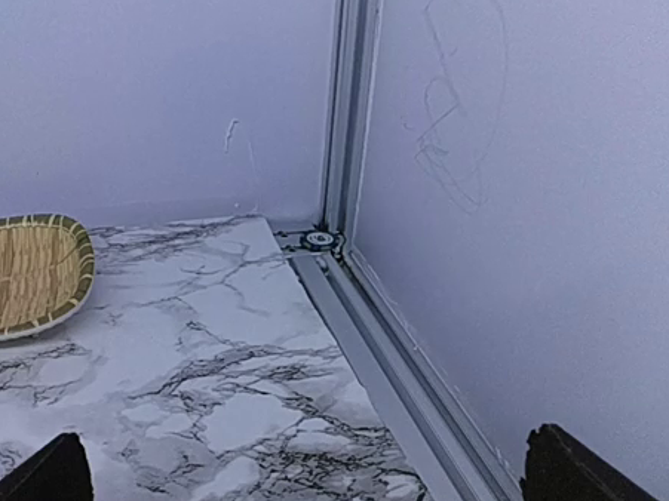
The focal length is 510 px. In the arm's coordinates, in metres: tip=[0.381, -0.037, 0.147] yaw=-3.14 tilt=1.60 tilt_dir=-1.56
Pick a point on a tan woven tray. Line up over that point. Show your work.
Tan woven tray: pixel (6, 279)
Spot straight below the gripper: below the picture
Offset right in the picture: about -0.231 m
Offset up in the picture: about 0.239 m
Picture right, in the arm's axes = (cos(yaw), sin(yaw)) = (cos(-3.14), sin(-3.14)) = (-1.000, -0.002)
Picture up, in the arm's axes = (-sin(yaw), cos(yaw)) = (0.002, -1.000)
Move = offset right * picture right + offset up * picture up = -0.231 * (-1.000, -0.002) + 0.239 * (0.002, -1.000) = (0.231, -0.239) m
Goal = tip + move = (0.381, -0.037) + (0.231, -0.239) = (0.612, -0.276) m
Distance to move = sqrt(0.231^2 + (-0.239)^2) = 0.332 m
Already lined up (within 0.02 m)? 0.332 >= 0.02, so no
